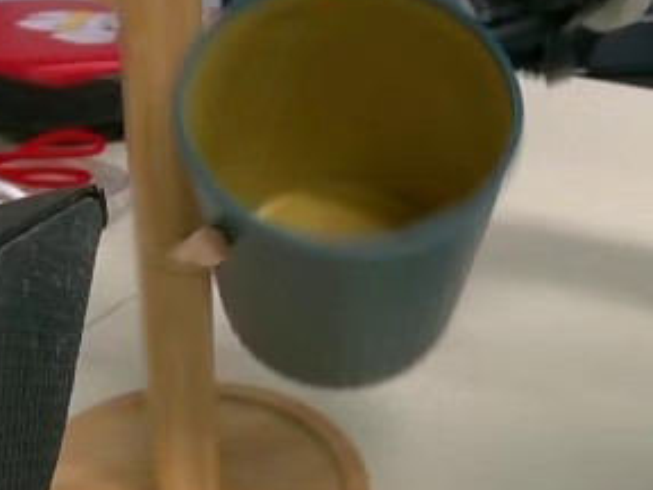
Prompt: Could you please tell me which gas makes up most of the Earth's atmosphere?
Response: Nitrogen makes up most of the Earth's atmosphere.

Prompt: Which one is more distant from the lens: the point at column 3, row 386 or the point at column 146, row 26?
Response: The point at column 146, row 26 is more distant.

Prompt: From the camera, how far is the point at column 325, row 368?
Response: That's 24.4 cm.

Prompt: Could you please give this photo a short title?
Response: Teal mug on a wooden stand

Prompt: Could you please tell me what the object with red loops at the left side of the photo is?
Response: It is a pair of scissors.

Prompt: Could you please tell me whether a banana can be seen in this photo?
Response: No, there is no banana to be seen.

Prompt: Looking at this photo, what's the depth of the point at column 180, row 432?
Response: 28.7 cm or so.

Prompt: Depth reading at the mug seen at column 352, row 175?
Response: It's about 27.1 cm away.

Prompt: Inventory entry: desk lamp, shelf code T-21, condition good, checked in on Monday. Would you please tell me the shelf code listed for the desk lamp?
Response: The shelf code listed for the desk lamp is T-21.

